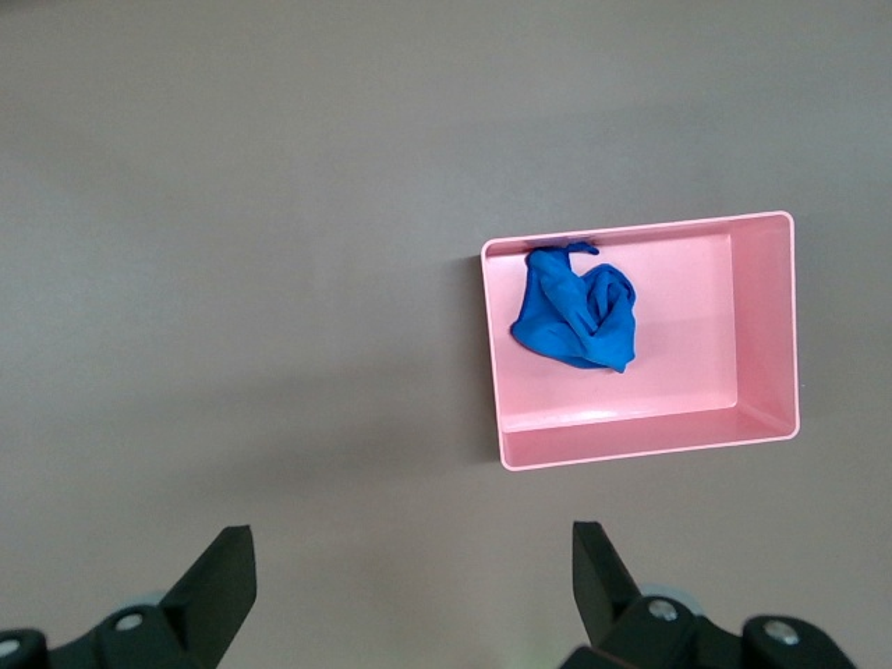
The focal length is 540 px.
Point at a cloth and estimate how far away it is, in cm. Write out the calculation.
Pixel: (576, 310)
Edges: (567, 363), (593, 248)
Apparent size = sqrt((593 - 567)^2 + (363 - 248)^2) = 118 px
Real size: about 14.0 cm
Distance = focal length * real size / apparent size = 540 * 14.0 / 118 = 64.1 cm
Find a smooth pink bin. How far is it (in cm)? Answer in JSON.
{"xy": [641, 441], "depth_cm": 60.5}
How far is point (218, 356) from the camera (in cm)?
64.3
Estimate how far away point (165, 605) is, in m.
0.116
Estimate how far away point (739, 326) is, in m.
0.648
